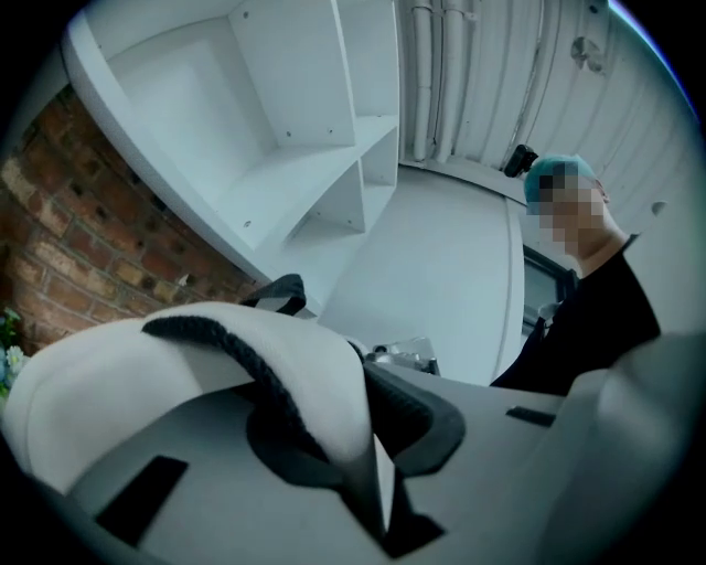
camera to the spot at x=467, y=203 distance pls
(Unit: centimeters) 102.9 cm.
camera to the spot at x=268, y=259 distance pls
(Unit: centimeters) 22.8 cm.
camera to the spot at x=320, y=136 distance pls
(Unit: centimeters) 30.6 cm.
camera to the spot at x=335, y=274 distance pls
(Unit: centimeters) 50.2 cm.
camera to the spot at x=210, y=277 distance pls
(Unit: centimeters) 40.1 cm.
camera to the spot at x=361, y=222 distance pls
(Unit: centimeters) 51.6 cm.
